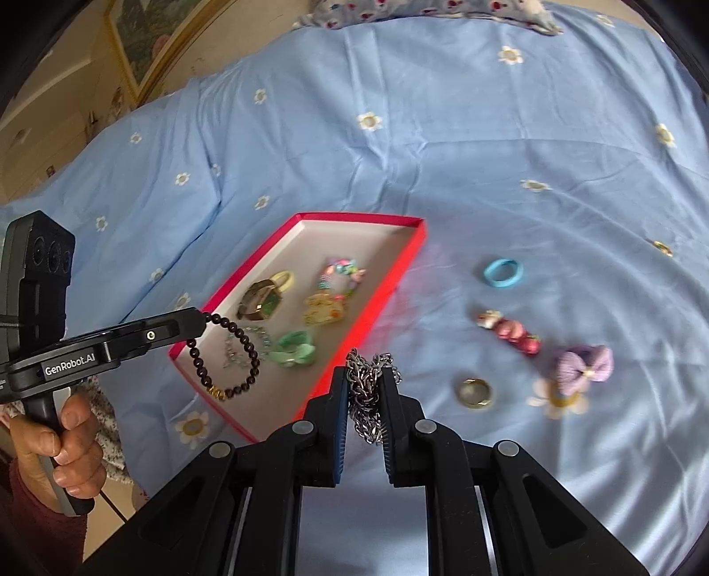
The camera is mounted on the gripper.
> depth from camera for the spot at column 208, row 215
69.1 centimeters
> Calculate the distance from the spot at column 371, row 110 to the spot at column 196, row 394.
55.2 centimeters
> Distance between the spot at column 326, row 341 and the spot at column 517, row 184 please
34.2 centimeters
